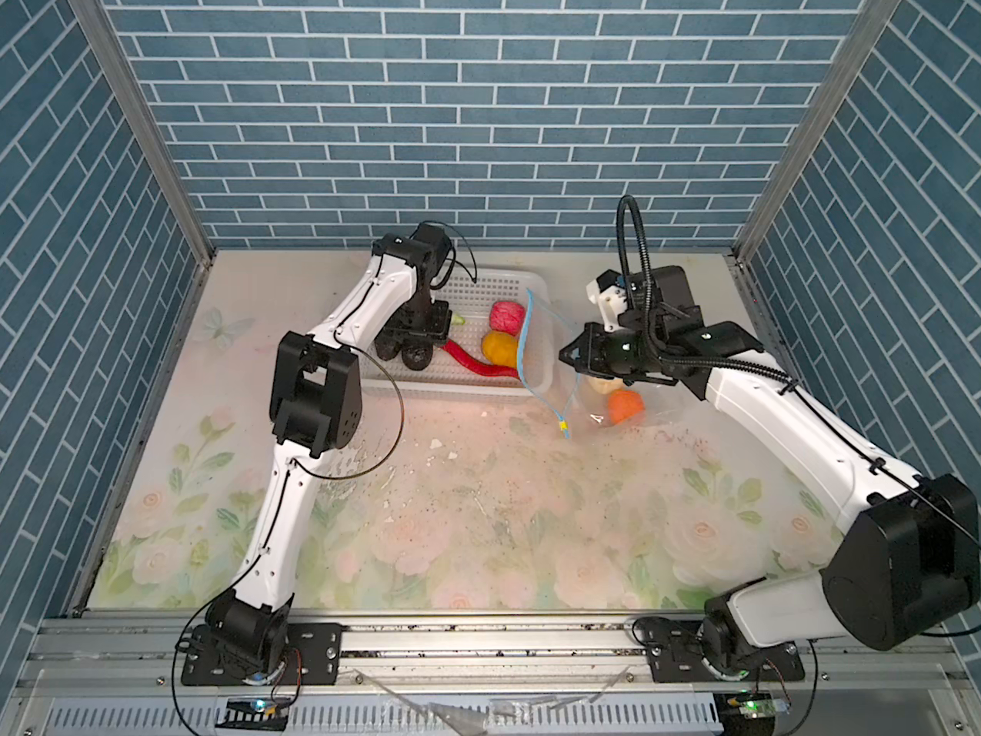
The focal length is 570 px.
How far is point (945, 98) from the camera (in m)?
0.765
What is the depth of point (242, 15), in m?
0.886
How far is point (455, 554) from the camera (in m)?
0.837
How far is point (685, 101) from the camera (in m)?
1.001
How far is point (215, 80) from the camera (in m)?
0.964
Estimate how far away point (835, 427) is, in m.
0.497
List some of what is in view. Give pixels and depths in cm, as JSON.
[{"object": "aluminium base rail", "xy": [89, 685], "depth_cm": 73.6}]
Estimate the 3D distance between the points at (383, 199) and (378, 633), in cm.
77.2
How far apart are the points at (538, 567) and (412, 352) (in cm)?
39.6
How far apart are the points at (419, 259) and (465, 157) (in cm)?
39.2
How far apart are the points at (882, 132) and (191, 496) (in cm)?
122.0
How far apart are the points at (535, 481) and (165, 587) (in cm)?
56.4
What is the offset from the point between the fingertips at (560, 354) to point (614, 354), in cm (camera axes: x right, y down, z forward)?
4.7, -1.1, -11.4
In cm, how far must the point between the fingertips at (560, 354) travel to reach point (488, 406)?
21.2
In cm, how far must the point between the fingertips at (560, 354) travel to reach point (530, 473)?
21.8
